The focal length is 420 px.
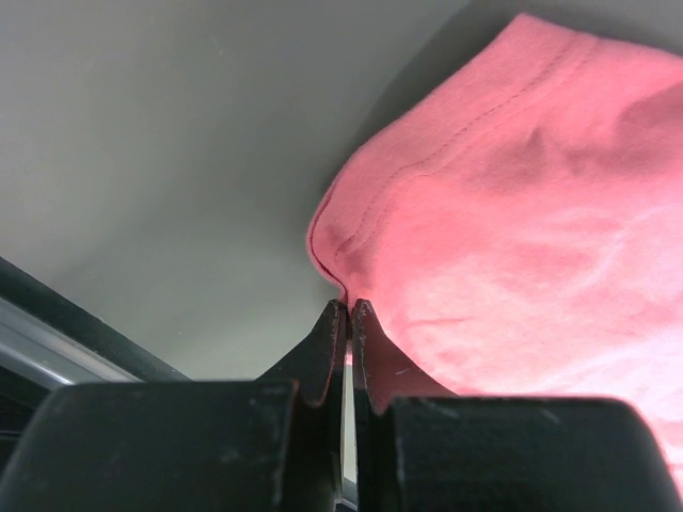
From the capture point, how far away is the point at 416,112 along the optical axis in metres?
0.124

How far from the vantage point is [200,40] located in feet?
0.360

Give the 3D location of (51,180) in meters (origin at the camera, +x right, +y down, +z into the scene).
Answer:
(-0.092, -0.024, 0.128)

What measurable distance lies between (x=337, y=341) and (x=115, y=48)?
0.315 feet

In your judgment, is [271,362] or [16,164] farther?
[271,362]

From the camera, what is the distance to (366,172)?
0.138 metres

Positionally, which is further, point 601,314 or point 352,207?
point 601,314

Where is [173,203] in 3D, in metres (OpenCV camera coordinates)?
(-0.058, -0.018, 0.138)

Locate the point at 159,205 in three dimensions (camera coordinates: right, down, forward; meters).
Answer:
(-0.062, -0.017, 0.138)

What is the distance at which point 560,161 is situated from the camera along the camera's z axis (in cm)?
13.3

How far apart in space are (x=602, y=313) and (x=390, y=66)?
0.144 metres

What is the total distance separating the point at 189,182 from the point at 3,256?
0.236 feet

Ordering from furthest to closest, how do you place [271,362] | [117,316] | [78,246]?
1. [271,362]
2. [117,316]
3. [78,246]

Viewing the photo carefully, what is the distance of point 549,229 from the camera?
15.5 cm

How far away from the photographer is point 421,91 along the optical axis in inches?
4.95

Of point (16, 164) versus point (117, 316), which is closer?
point (16, 164)

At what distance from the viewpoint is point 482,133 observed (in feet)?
0.423

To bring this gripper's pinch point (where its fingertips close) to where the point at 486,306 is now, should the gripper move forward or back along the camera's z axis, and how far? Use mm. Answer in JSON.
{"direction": "forward", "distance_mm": 33}

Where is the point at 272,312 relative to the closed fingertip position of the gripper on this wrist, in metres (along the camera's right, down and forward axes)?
(-0.032, 0.004, 0.026)

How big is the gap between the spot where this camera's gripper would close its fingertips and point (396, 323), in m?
0.043

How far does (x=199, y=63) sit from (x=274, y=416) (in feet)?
0.356

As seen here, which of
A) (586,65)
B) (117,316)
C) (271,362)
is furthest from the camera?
(271,362)

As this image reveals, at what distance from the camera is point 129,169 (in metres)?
0.129

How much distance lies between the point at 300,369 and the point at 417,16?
0.097 metres

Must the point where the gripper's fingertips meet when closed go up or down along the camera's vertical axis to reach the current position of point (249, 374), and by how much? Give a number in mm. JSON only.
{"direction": "down", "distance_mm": 37}

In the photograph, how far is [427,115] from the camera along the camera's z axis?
12.5 cm

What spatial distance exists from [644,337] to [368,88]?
0.570 ft
